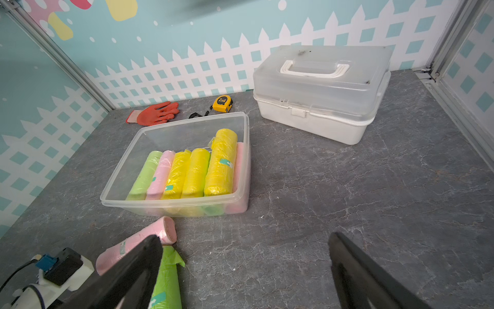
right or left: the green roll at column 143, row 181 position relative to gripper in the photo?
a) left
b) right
a)
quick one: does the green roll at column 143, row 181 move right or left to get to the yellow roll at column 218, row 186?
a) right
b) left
a)
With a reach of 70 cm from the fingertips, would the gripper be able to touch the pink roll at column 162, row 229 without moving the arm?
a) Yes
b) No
a)
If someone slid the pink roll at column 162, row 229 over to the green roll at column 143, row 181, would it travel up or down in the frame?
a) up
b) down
a)
